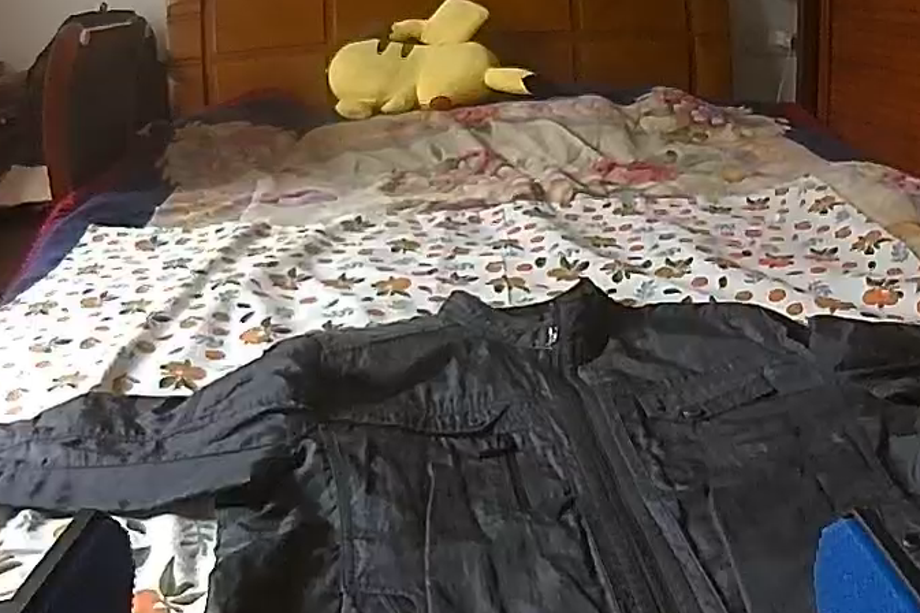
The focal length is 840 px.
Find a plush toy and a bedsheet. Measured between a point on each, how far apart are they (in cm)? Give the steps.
Plush toy: pixel (429, 62), depth: about 193.7 cm
Bedsheet: pixel (673, 197), depth: about 136.8 cm
Difference in the image plane: about 57.6 cm
Depth difference = 193.7 - 136.8 = 56.9 cm
Total distance = sqrt(difference in the image plane^2 + depth difference^2) = sqrt(57.6^2 + 56.9^2) = 81.0 cm
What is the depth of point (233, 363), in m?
0.805
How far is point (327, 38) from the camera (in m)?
2.067
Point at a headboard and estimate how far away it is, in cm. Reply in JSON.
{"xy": [589, 0], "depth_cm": 211.5}
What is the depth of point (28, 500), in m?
0.552
